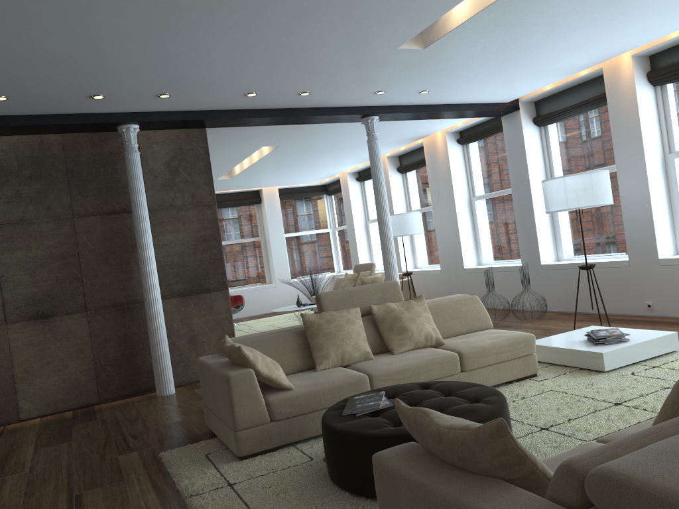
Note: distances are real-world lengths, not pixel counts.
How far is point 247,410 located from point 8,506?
1544mm

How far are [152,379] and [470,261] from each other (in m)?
5.71

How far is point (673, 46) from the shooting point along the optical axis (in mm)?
6489

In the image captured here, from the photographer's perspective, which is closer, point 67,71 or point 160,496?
point 160,496

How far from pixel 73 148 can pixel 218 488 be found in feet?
14.3

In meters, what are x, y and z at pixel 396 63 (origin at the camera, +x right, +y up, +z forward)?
(0.56, 1.86, 5.74)

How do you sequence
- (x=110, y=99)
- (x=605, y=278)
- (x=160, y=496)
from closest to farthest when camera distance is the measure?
(x=160, y=496) < (x=110, y=99) < (x=605, y=278)

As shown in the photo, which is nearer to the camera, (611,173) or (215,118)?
(215,118)

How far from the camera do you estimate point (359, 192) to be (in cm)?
1359

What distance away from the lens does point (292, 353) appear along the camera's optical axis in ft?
14.9

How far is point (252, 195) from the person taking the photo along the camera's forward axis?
1437 centimetres

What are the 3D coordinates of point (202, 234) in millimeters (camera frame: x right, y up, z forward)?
(-1581, 233, 6788)

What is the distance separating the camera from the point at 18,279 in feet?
19.6

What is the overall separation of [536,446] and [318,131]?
5.99 metres

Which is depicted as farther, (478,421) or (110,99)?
(110,99)

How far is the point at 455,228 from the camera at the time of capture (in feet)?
32.9

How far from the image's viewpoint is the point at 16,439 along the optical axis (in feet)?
17.2

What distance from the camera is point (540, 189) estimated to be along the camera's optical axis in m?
8.41

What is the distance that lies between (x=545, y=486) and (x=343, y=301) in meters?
3.32

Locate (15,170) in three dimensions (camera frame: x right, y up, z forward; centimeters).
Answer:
(-332, 86, 602)

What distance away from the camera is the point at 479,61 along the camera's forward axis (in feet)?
19.9

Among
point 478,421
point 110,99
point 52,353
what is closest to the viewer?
point 478,421

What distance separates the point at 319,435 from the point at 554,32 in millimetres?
4163
